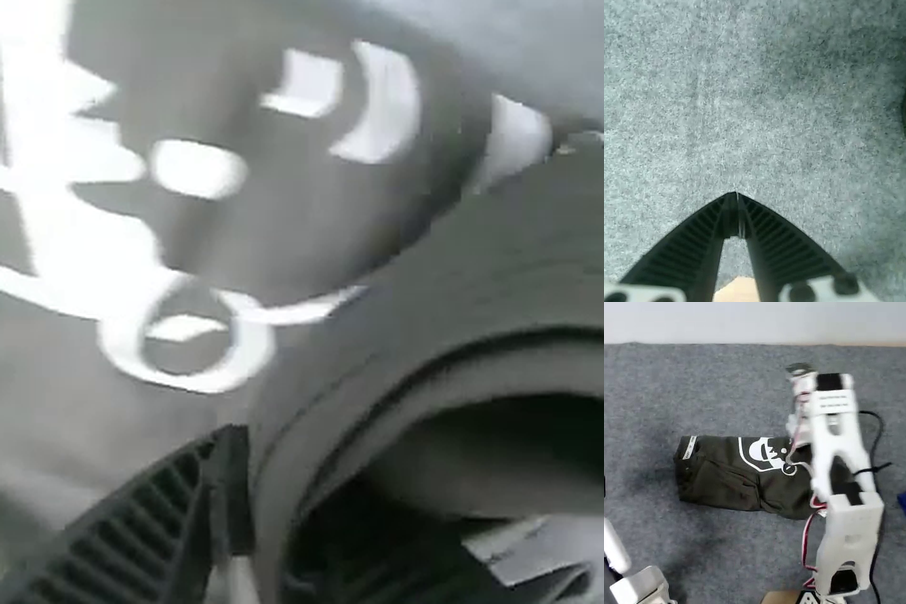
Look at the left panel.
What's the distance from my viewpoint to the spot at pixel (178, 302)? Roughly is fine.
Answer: About 16 cm.
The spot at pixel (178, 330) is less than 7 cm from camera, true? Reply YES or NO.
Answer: NO.
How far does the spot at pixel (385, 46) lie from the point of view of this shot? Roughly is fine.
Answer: About 15 cm.
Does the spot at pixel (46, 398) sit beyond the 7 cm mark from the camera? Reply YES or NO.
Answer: YES.
